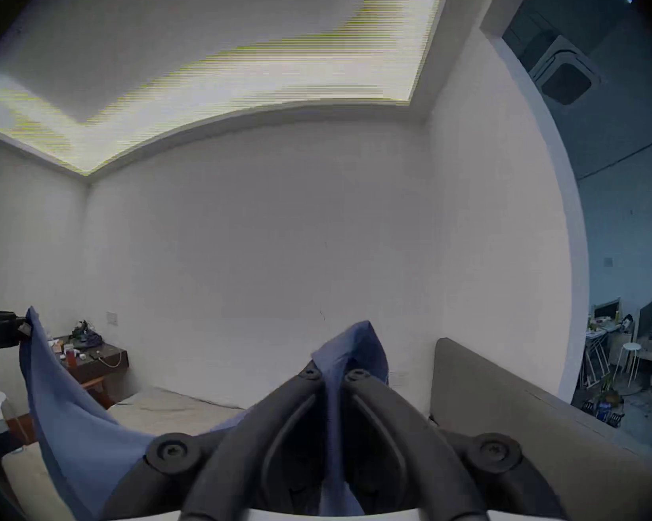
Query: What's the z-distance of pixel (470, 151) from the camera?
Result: 80 cm
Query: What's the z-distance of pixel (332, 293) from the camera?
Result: 121 cm
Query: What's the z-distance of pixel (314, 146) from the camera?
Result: 129 cm
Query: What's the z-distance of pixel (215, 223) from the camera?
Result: 129 cm
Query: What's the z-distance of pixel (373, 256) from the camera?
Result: 121 cm
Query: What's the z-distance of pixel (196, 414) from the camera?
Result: 101 cm
